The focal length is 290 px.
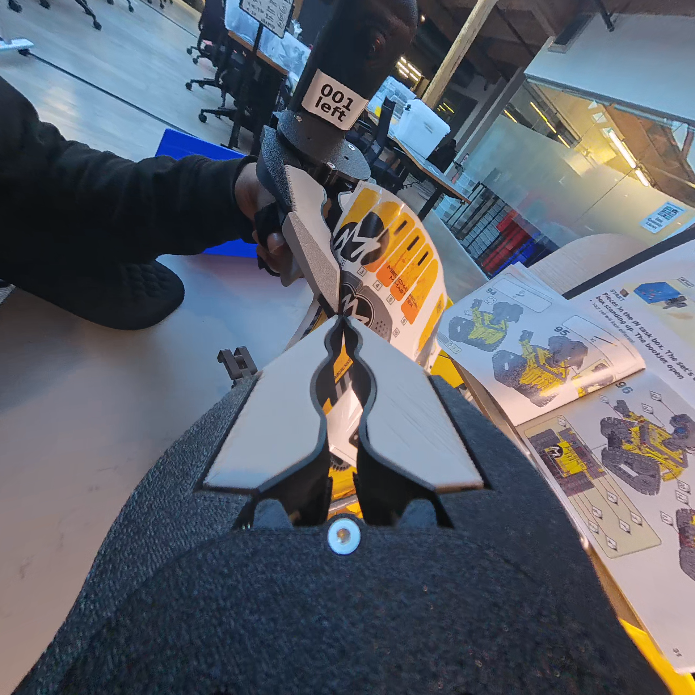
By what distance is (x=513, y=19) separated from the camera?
481.5cm

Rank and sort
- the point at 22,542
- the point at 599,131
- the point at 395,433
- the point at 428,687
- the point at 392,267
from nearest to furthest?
1. the point at 428,687
2. the point at 395,433
3. the point at 392,267
4. the point at 22,542
5. the point at 599,131

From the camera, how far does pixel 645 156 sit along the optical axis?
3.381m

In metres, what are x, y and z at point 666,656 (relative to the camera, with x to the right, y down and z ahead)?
(0.225, 0.217, 0.205)

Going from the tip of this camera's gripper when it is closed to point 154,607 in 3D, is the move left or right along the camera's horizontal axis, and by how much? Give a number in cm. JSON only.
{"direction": "left", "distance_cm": 2.9}

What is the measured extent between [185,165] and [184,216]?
1.68 inches

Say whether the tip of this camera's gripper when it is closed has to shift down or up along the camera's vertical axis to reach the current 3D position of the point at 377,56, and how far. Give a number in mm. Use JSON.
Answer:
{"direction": "up", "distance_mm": 156}

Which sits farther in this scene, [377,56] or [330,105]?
[330,105]

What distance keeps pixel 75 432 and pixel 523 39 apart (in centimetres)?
776.3

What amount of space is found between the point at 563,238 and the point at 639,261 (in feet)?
15.000

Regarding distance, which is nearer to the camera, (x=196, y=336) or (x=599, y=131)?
(x=196, y=336)

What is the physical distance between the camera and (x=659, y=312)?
28.3 cm

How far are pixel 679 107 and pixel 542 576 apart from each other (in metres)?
5.197

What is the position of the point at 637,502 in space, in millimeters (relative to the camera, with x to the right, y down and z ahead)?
(237, 127, 238)

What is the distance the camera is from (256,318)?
1.503 ft

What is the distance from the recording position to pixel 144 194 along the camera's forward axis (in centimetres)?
27.1

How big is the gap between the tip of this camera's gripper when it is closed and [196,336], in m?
0.300

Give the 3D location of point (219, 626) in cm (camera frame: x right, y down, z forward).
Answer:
(-1.8, 4.0, 4.2)

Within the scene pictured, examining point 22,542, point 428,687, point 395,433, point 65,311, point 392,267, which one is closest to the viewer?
point 428,687

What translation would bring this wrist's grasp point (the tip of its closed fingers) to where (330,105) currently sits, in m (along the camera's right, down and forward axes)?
(-0.012, -0.154, 0.050)

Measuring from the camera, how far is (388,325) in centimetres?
15.5

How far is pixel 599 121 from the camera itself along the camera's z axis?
150.38 inches

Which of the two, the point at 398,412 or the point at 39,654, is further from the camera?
the point at 39,654

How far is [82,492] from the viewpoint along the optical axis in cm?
23.2

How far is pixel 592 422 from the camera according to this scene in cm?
27.2

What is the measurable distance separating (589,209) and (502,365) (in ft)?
15.554
